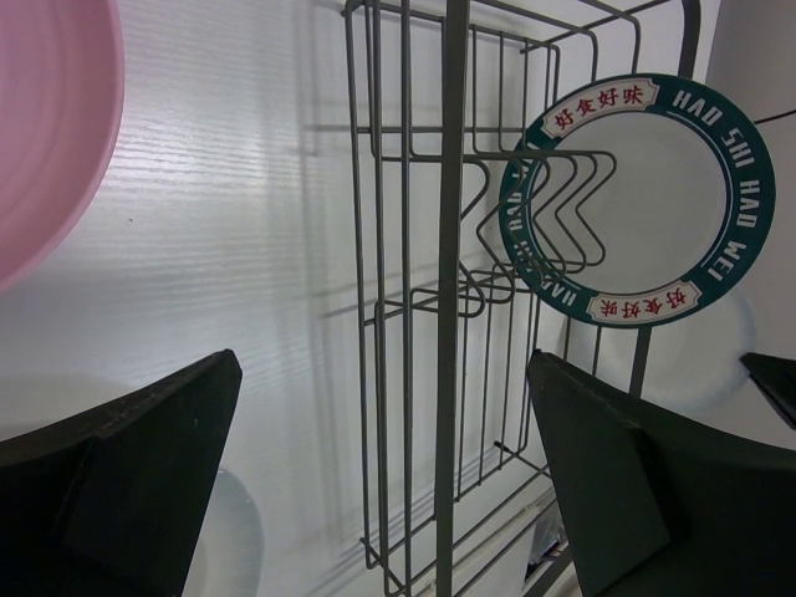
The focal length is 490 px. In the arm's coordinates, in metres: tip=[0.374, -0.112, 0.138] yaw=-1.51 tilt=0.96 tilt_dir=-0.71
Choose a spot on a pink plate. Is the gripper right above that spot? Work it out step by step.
Pink plate: at (62, 52)
Where the gripper would land: (201, 293)
Offset right in the image ≈ -0.045 m
Offset up in the image ≈ 0.100 m
Image right, in the arm's axes = (cos(yaw), sin(yaw)) = (cos(-1.51), sin(-1.51)) = (0.061, -0.998)
Image up, in the arm's axes = (-sin(yaw), cos(yaw)) = (0.998, 0.061)
Move = offset right × image right + offset up × image up = -0.045 × (0.061, -0.998) + 0.100 × (0.998, 0.061) = (0.097, 0.051) m
Target = tip + move = (0.374, -0.112) + (0.097, 0.051) = (0.471, -0.061) m
Length of the move = √(0.097² + 0.051²) = 0.110 m
Lined up (within 0.02 m)? 0.110 ≥ 0.02, so no
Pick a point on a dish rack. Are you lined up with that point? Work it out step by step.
Dish rack: at (488, 425)
Where the gripper would land: (201, 293)
Offset right in the image ≈ 0.257 m
Offset up in the image ≈ -0.175 m
Image right, in the arm's axes = (cos(yaw), sin(yaw)) = (cos(-1.51), sin(-1.51)) = (0.061, -0.998)
Image up, in the arm's axes = (-sin(yaw), cos(yaw)) = (0.998, 0.061)
Move = offset right × image right + offset up × image up = 0.257 × (0.061, -0.998) + (-0.175) × (0.998, 0.061) = (-0.159, -0.267) m
Target = tip + move = (0.374, -0.112) + (-0.159, -0.267) = (0.215, -0.379) m
Length of the move = √((-0.159)² + (-0.267)²) = 0.311 m
Lined up (within 0.02 m)? 0.311 ≥ 0.02, so no
